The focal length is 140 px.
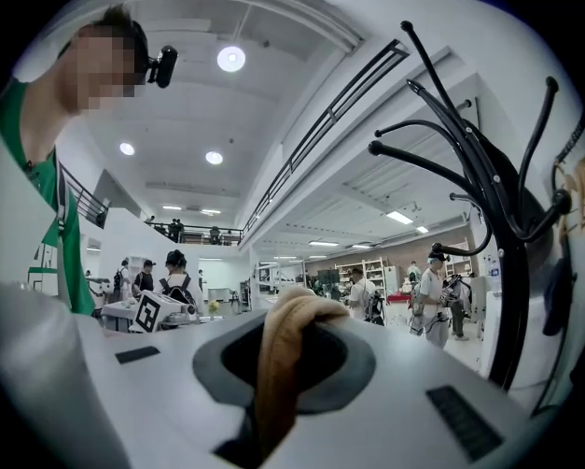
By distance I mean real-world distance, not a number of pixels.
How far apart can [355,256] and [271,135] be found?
574.3cm

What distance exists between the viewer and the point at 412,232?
4.38 m

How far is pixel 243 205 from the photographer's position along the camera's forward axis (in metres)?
7.36

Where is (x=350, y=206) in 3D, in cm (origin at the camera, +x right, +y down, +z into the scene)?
(120.5, -59.7, 279.6)

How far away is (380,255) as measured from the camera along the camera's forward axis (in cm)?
557.0

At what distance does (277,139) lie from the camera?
11.424 feet

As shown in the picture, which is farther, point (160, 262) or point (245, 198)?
point (245, 198)

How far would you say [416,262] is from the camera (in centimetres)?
431.2

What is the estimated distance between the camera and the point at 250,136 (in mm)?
4075

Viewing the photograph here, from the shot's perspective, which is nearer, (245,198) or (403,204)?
(403,204)

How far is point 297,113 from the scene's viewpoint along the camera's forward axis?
277.1 cm

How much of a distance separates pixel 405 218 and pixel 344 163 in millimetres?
2177

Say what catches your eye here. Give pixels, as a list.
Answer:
- cloth [275, 370]

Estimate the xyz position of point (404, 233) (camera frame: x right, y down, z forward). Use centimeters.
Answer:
(449.0, -8.2, 480.9)

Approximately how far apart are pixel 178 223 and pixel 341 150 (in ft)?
23.73

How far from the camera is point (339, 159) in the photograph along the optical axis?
1.36 m

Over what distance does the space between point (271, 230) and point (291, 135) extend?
2.45 m

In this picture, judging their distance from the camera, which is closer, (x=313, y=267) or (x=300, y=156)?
(x=300, y=156)
